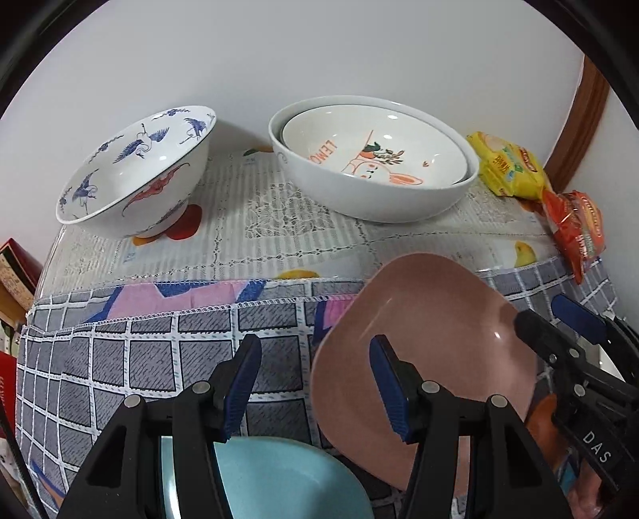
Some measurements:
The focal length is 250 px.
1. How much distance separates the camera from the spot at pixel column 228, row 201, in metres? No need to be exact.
approx. 0.23 m
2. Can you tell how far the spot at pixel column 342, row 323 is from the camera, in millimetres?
approx. 134 mm
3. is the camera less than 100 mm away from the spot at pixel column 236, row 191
no
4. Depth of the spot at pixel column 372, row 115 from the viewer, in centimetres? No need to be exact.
approx. 24 cm
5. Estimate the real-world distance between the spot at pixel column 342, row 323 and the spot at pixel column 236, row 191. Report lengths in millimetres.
approx. 181 mm
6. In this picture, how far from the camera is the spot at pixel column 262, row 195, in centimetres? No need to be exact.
approx. 23 cm
